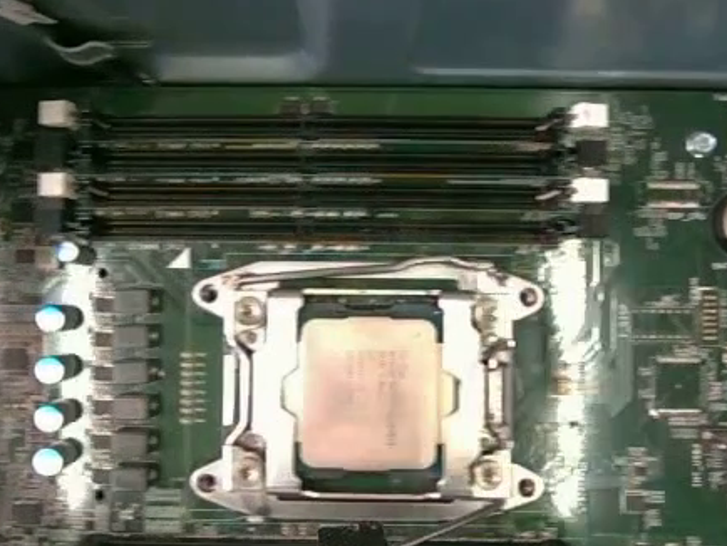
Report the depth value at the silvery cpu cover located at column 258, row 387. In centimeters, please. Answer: ~18.9 cm
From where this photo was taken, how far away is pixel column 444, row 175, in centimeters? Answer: ~20.0 cm
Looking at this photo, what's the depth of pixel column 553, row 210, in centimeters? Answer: ~19.6 cm
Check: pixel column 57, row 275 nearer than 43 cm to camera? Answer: yep
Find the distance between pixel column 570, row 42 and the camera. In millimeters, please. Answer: ~178 mm
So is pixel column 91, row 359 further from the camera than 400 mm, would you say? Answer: nope
